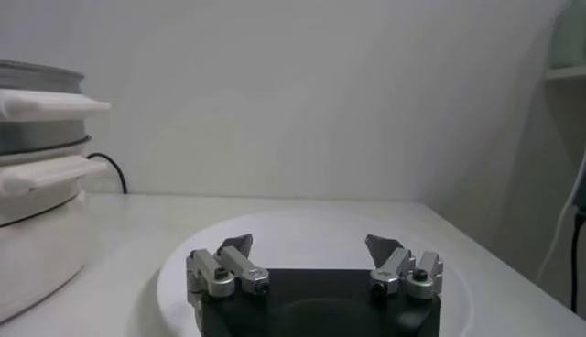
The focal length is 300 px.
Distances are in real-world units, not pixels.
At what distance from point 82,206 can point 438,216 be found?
1.850 ft

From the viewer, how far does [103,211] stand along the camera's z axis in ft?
1.731

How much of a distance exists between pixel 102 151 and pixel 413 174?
0.652m

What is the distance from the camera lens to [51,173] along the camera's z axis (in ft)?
0.829

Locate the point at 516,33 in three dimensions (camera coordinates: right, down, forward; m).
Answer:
(0.434, -0.268, 0.584)

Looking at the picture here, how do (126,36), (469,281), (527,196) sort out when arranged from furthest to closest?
(527,196), (126,36), (469,281)

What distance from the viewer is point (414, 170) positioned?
2.094ft

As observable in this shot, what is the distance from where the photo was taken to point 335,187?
641mm

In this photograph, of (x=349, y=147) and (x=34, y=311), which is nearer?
(x=34, y=311)

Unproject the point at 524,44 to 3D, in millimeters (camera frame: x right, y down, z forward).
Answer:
(452, -249, 590)

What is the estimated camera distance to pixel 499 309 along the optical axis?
12.02 inches

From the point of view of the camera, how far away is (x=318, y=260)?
1.280 ft

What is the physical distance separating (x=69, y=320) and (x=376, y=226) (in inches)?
15.72

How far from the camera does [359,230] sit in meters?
0.472

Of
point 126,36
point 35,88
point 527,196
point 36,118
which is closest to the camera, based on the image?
point 36,118

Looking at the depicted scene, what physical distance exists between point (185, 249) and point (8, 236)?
15.3 cm

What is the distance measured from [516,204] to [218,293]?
0.747m

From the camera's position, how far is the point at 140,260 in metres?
0.373

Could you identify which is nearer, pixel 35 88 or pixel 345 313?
pixel 345 313

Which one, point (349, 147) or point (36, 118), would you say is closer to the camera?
point (36, 118)

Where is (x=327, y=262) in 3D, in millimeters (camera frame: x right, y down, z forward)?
(40, 119, 387)

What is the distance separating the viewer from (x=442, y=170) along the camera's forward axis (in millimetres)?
641

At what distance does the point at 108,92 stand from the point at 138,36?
0.411ft
